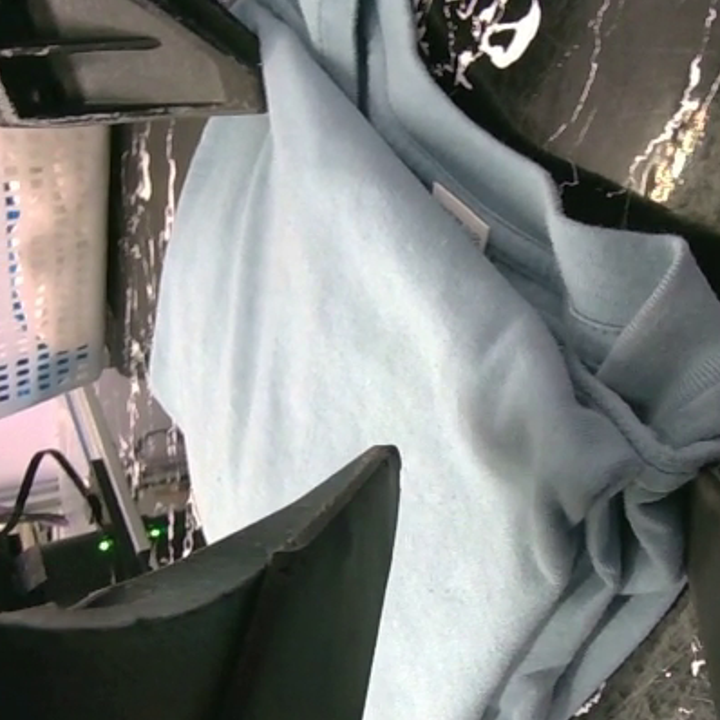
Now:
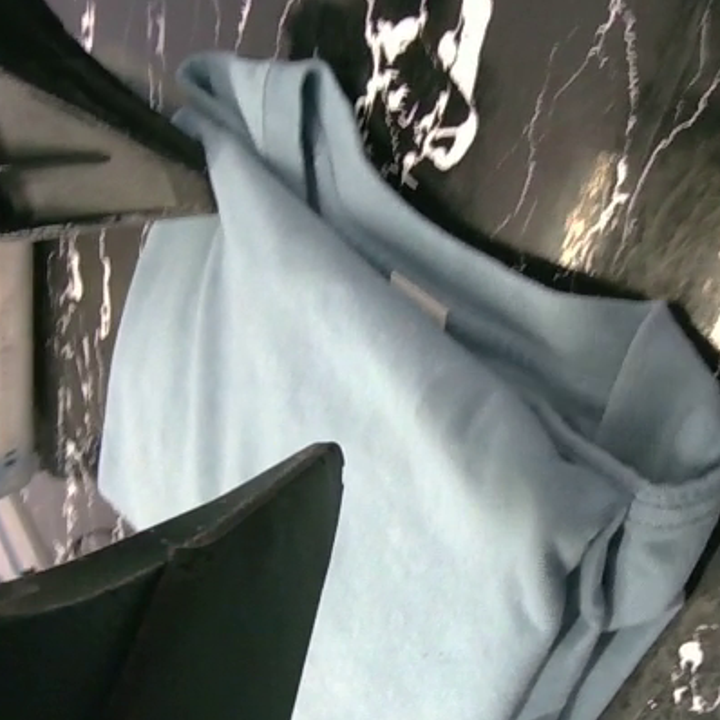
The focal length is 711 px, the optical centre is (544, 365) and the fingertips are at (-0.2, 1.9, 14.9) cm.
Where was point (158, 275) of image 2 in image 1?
[210, 174]
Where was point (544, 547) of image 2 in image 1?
[549, 494]
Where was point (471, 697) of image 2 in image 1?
[471, 640]
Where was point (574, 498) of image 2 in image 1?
[585, 446]
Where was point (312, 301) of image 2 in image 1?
[345, 205]
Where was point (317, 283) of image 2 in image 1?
[352, 186]
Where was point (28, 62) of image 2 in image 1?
out of view
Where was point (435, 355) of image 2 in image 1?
[462, 273]
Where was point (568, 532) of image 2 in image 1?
[574, 483]
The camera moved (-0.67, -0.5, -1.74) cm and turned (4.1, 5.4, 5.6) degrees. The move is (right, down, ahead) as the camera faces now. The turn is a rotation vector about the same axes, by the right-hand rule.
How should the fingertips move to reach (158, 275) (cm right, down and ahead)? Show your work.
Match in image 1: (210, 174)
Lens distortion: small
With the camera's turn undone = (210, 174) rotated by (-4.1, -5.4, -5.6) degrees = (115, 257)
Disparity in x = 115 − 158 = -43 px
Pixels from centre = 115 − 544 = -429 px
Depth = (focal length × move right − pixels from centre × move ahead) / disparity = (711 × (-0.67) − (-429) × (-1.74)) / (-43) = (-476.37 − 746.46) / (-43) = -1222.83 / (-43) = 28.4 cm
Right of the camera ≈ -15.6 cm
Down from the camera ≈ -3.6 cm
Offset = (right, down, depth) − fingertips = (-15.6, -3.6, 28.4) − (-0.2, 1.9, 14.9) = (-15.4, -5.5, 13.5) cm
Is that point where the fingertips would close? no
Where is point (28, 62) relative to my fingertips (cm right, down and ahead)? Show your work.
Match in image 1: out of view, so can't triangulate
Estimated depth ≈ 23.3 cm
Right of the camera ≈ -17.2 cm
Down from the camera ≈ -10.1 cm
Offset = (right, down, depth) − fingertips = (-17.2, -10.1, 23.3) − (-0.2, 1.9, 14.9) = (-17.0, -12.0, 8.4) cm
Is that point where the fingertips would close? no
